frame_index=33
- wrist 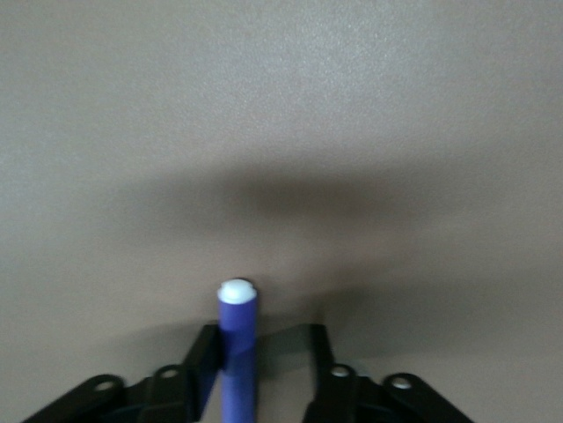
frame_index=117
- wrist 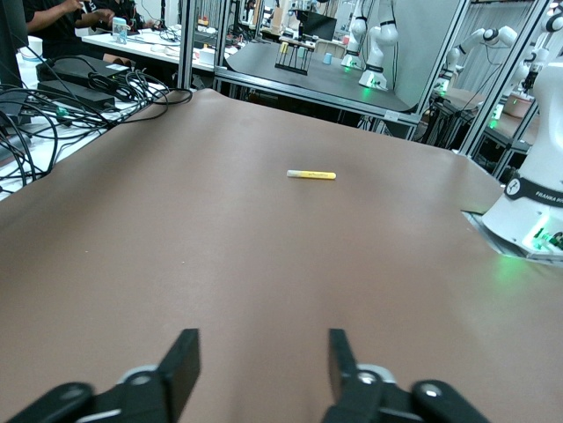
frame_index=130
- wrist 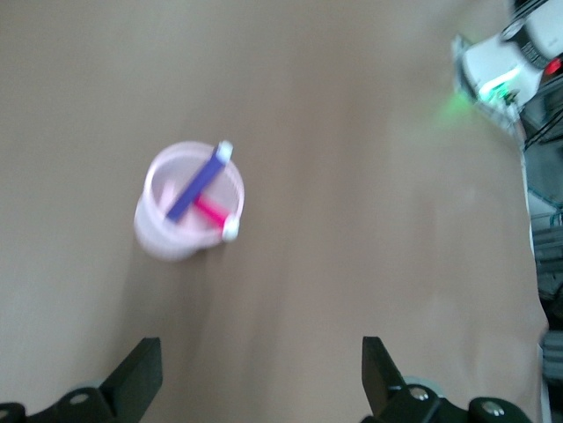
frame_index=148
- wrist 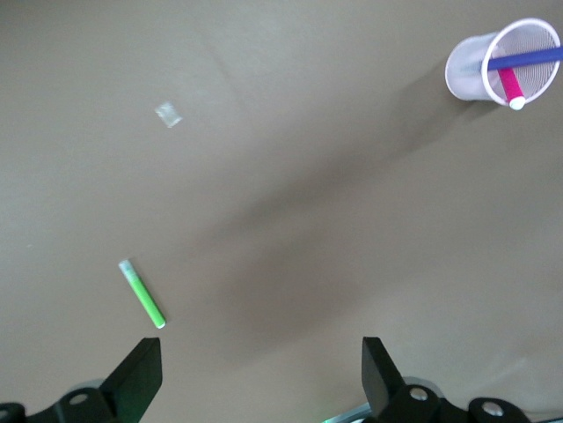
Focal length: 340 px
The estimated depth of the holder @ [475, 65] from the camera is 40 cm.
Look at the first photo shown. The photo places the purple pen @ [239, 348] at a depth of 14 cm.
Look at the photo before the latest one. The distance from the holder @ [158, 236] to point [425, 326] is 44 cm.
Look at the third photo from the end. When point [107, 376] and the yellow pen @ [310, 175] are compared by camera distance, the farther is the yellow pen @ [310, 175].
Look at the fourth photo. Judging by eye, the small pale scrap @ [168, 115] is 47 cm from the camera.
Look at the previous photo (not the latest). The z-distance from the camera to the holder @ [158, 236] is 32 cm.
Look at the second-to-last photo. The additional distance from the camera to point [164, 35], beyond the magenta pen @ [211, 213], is 11 cm.
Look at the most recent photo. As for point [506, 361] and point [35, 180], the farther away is point [506, 361].
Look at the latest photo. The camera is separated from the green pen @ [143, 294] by 55 cm.
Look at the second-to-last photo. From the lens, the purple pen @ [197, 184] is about 31 cm away.
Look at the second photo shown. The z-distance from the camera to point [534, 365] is 48 cm.
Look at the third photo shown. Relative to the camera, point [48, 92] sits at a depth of 36 cm.
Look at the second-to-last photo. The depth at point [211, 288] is 39 cm.
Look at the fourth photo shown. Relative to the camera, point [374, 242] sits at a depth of 55 cm.
